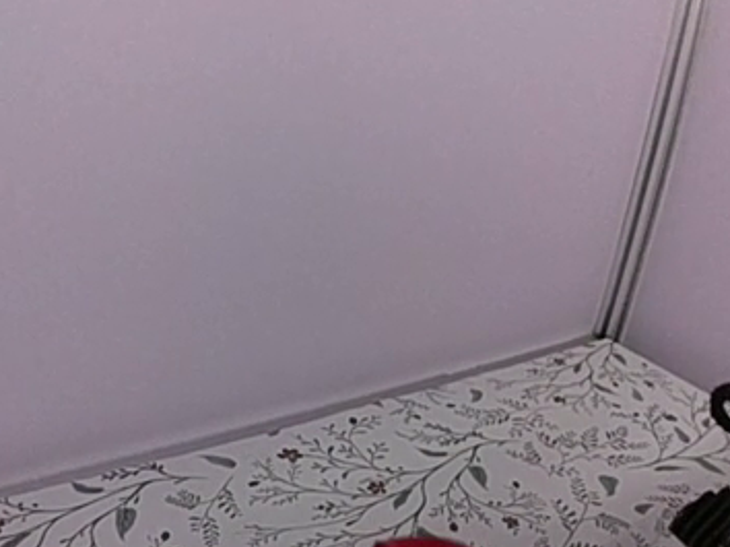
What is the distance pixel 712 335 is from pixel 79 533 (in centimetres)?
74.5

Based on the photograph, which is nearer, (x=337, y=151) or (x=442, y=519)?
(x=442, y=519)

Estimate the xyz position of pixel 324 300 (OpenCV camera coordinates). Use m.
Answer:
(-0.035, 0.023, 0.614)

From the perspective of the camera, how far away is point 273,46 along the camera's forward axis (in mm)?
495

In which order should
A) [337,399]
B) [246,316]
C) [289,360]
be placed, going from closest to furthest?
[246,316], [289,360], [337,399]

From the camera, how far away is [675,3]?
2.516ft

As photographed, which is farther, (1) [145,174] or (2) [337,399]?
(2) [337,399]

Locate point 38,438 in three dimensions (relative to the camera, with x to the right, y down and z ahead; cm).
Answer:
(-24.9, 11.9, 48.3)

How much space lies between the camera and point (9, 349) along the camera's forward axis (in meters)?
0.448

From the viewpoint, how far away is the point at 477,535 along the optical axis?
19.00 inches

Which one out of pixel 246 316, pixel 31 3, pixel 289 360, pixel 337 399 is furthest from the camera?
pixel 337 399

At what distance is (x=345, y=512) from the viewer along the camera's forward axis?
489 mm

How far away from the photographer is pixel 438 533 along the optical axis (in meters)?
0.480

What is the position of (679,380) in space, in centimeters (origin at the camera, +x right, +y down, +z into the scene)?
(37.9, 12.5, 78.2)

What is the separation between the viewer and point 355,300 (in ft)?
2.084

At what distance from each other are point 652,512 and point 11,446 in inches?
20.26

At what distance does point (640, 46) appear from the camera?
2.482 ft

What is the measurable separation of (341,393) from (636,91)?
49.6 centimetres

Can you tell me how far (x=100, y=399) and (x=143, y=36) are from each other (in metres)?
0.267

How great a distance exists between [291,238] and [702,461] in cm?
44.3

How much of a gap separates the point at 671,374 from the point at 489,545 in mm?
436

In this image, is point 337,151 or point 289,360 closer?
point 337,151

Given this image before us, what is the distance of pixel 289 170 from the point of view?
1.786 ft
